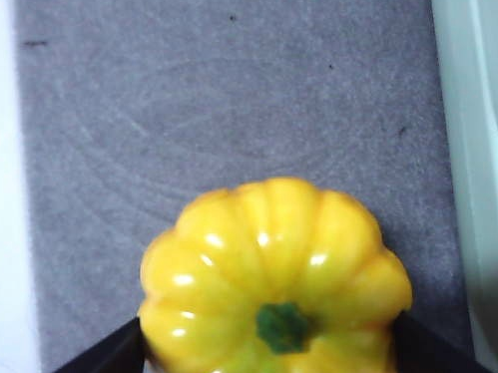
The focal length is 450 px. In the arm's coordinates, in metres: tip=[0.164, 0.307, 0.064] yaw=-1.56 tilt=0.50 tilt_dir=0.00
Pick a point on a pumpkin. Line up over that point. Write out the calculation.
Pumpkin: at (273, 309)
Going straight down, the gripper lands at: (271, 331)
Error right in the picture ≈ 0.000 m
Error up in the picture ≈ 0.007 m
Picture right, in the arm's axes = (cos(yaw), sin(yaw)) = (cos(-1.56), sin(-1.56)) = (0.011, -1.000)
Picture up, in the arm's axes = (-sin(yaw), cos(yaw)) = (1.000, 0.011)
Move = error right × picture right + error up × picture up = 0.000 × (0.011, -1.000) + 0.007 × (1.000, 0.011) = (0.007, 0.000) m
New position = tip + move = (0.164, 0.307) + (0.007, 0.000) = (0.171, 0.307) m
Length of the move = √(0.007² + 0.000²) = 0.007 m
Already lined up (within 0.02 m)? 0.007 < 0.02, so yes
